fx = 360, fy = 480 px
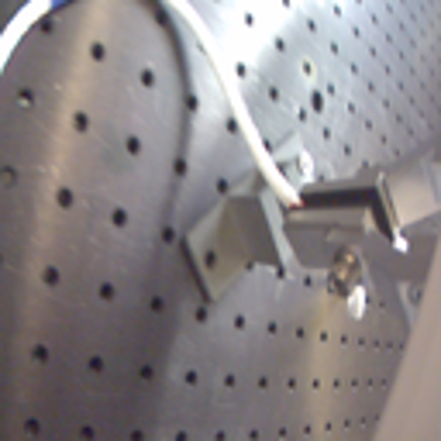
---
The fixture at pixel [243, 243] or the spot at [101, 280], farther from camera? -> The fixture at pixel [243, 243]
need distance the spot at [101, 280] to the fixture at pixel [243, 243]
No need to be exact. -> About 7 centimeters
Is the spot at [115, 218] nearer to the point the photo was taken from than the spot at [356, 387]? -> Yes
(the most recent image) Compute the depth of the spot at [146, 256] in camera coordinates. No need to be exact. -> About 16 centimeters
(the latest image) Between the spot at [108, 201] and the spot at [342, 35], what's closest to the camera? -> The spot at [108, 201]
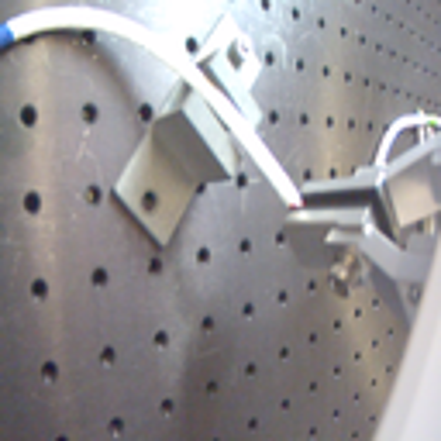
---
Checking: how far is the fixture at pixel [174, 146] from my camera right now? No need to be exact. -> About 15 centimeters
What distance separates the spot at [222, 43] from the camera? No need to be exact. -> About 17 centimeters
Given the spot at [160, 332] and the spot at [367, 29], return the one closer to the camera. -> The spot at [160, 332]
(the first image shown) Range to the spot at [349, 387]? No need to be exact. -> About 26 centimeters
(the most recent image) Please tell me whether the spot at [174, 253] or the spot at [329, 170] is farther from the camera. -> The spot at [329, 170]
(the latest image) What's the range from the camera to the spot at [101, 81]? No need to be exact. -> About 14 centimeters
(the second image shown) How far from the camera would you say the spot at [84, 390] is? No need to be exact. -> About 14 centimeters
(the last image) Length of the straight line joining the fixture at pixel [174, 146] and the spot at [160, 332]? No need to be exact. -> About 7 centimeters
